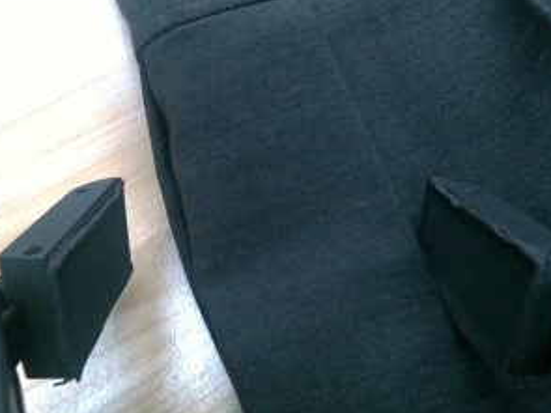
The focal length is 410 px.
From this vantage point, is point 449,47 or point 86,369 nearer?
point 86,369

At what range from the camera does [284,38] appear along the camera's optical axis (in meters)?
0.13

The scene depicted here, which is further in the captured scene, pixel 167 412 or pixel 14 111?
pixel 14 111

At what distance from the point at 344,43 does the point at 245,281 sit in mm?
87

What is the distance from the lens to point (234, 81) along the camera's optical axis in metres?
0.12

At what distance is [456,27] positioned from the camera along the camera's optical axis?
142 mm

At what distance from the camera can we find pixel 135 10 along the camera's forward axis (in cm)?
14.6

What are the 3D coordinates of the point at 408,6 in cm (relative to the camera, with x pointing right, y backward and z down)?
(4.6, -14.5, -7.0)

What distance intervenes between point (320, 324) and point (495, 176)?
64 mm

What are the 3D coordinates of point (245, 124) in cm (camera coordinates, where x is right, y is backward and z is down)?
(-0.9, -11.8, -2.4)

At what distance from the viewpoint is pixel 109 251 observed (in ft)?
0.28

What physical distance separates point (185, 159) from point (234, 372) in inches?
2.26

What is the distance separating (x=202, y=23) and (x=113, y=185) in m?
0.07

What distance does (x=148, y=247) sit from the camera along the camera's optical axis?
0.352 feet

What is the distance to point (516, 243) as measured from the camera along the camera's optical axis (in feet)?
0.25

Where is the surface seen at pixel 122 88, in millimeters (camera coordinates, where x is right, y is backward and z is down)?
(-56, -143, -43)

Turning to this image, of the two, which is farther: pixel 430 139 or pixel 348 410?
pixel 430 139

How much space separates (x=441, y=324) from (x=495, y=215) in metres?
0.03

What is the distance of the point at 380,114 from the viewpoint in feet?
0.42

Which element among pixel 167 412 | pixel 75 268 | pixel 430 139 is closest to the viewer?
pixel 75 268

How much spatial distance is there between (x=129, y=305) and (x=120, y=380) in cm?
1.9

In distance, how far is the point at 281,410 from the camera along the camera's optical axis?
9.0cm

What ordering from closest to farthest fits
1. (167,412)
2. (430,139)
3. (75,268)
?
(75,268)
(167,412)
(430,139)
